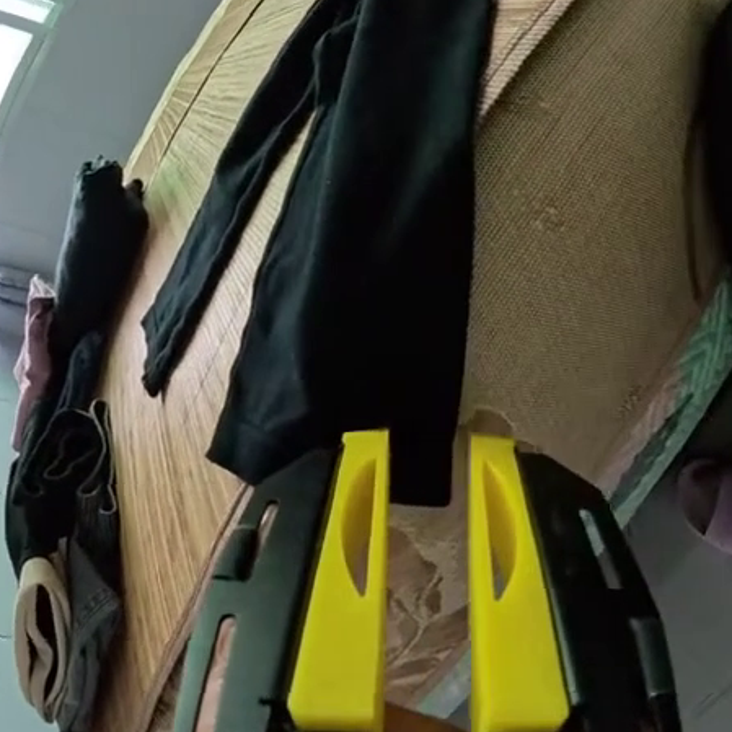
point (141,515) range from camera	377 millimeters
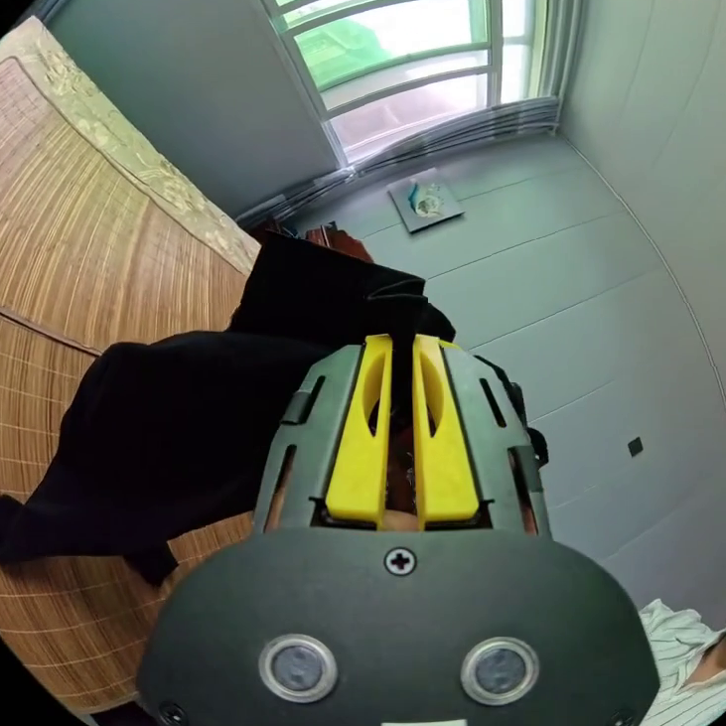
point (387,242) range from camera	2307 millimeters
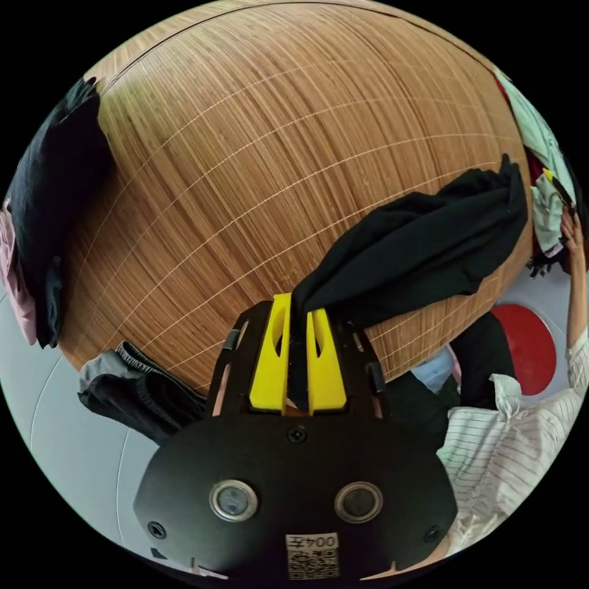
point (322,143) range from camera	135 millimeters
